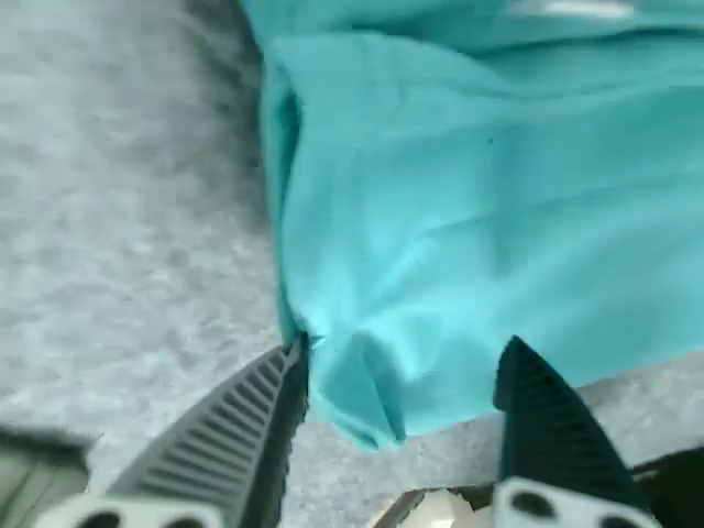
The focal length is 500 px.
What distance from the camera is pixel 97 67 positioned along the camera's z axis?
10.1 cm

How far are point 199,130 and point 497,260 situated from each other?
0.087 m

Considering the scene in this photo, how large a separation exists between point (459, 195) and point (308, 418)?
3.95 inches

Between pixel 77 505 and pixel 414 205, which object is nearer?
pixel 77 505

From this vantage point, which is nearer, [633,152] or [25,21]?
[25,21]

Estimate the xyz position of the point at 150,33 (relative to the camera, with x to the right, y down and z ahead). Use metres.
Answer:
(-0.040, -0.046, 0.099)

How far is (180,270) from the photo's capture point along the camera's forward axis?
132 mm

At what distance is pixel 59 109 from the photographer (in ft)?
0.341

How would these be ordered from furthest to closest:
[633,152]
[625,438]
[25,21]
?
[625,438]
[633,152]
[25,21]

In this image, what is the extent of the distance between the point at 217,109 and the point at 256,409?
0.213ft

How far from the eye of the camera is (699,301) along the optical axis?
17.6cm

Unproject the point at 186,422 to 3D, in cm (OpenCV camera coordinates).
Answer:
(-3.1, 3.0, 9.4)

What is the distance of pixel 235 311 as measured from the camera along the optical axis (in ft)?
0.474

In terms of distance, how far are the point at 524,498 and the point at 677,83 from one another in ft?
0.369

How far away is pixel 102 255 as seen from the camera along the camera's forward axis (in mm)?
126

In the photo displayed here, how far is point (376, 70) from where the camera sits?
0.333 feet

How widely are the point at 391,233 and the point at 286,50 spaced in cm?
5.1

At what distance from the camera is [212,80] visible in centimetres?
10.6

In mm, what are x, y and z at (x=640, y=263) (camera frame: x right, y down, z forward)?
(91, -1, 156)

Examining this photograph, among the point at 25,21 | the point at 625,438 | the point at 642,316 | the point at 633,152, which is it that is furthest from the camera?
the point at 625,438

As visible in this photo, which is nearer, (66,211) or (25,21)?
(25,21)

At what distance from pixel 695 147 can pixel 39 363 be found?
0.195 meters

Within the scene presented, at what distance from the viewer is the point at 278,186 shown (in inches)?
4.56
